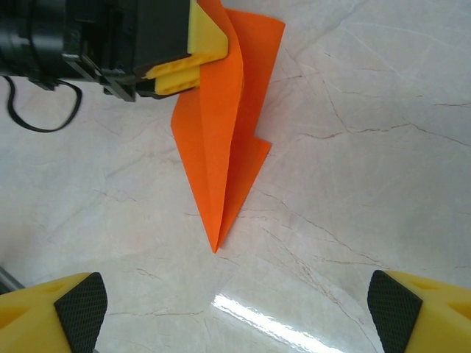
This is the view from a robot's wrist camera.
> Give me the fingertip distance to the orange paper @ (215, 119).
It's 5.8 in.
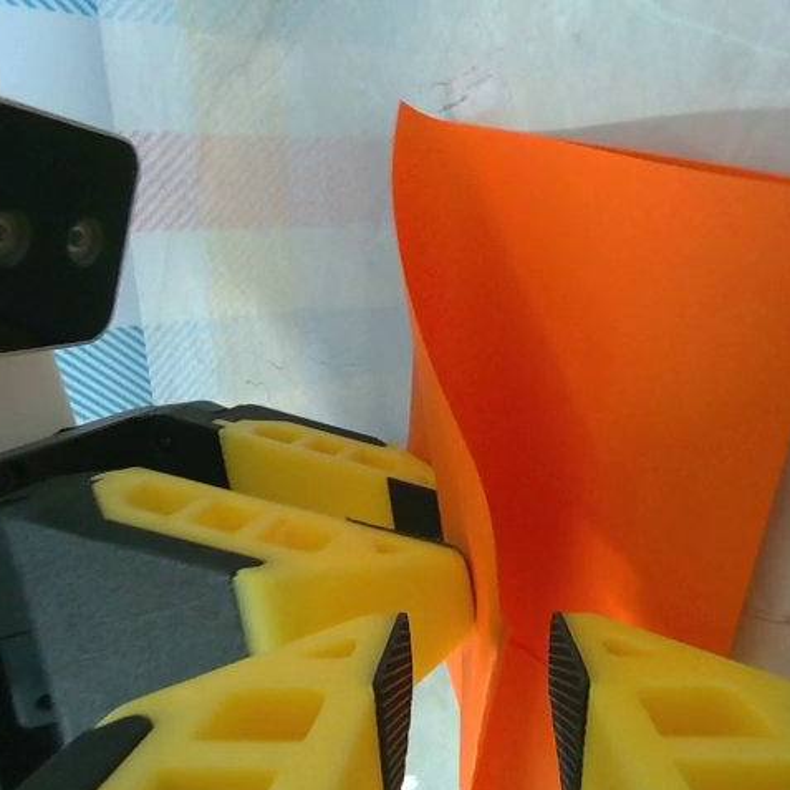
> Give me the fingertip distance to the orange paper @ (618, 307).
It's 2.0 in.
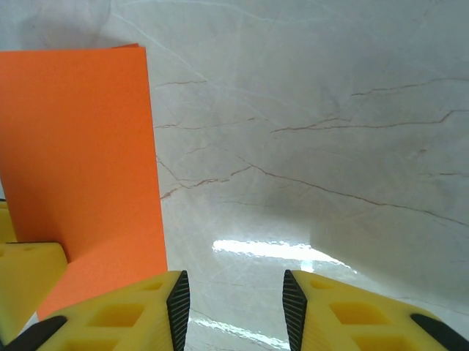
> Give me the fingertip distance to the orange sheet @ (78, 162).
It's 3.8 in.
